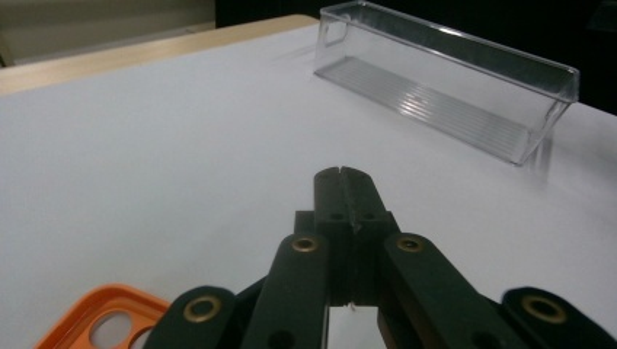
> Camera distance of the spot at pixel (28,103)?
10.2 in
> Estimate depth: the spot at pixel (144,327).
5.7 in
> Depth reading at the spot at pixel (58,317)?
5.8 in
> In this image, which is closer: the spot at pixel (405,330) or the spot at pixel (19,16)?
the spot at pixel (405,330)
